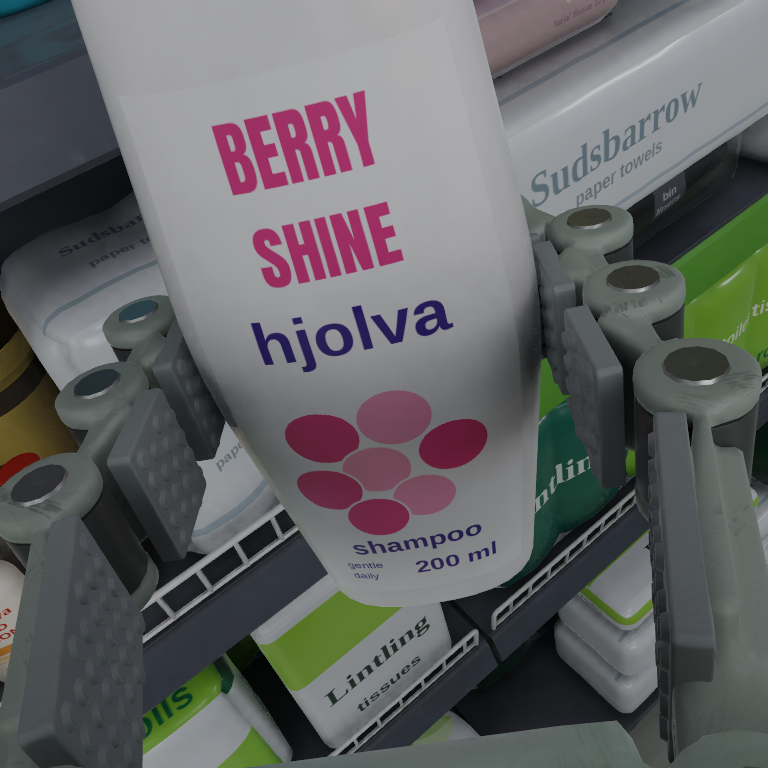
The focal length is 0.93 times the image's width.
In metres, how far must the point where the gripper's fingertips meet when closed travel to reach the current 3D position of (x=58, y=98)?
0.19

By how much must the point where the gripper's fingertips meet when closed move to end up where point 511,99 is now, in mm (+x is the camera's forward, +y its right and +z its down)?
(306, 83, -162)

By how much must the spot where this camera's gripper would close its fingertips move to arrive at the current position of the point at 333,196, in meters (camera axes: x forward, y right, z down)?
(-0.053, -0.004, -0.007)

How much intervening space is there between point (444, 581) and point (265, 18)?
0.12 meters

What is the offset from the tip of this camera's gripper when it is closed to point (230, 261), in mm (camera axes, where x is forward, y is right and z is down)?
(-46, -19, 0)

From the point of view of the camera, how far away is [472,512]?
14.5 cm

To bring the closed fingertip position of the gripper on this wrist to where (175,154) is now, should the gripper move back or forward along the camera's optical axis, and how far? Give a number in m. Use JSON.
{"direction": "back", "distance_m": 0.055}

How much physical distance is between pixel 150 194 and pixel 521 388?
6.9cm

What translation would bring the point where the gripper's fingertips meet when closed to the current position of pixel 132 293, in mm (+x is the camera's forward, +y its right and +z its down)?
(208, -122, -27)

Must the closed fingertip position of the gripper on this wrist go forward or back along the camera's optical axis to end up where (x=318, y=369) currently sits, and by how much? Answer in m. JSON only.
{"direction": "back", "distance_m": 0.034}

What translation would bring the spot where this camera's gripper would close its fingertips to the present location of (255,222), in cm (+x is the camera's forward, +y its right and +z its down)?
(-5.0, -1.5, -0.4)

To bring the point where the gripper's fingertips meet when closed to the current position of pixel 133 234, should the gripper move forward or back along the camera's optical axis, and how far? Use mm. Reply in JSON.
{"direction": "forward", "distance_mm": 249}

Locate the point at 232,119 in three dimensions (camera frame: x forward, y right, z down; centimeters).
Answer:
(9.0, -1.9, -3.3)

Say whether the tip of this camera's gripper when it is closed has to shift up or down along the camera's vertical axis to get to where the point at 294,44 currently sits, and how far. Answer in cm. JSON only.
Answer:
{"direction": "up", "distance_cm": 2.2}

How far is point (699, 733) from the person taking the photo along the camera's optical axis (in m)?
0.06

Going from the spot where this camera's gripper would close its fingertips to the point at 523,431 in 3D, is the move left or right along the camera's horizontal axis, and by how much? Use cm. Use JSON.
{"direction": "right", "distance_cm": 2.9}

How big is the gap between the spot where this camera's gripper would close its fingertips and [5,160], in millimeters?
189

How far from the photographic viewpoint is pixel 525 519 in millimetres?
158

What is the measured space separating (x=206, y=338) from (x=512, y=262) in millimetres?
49

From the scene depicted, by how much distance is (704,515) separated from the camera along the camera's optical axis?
72 millimetres
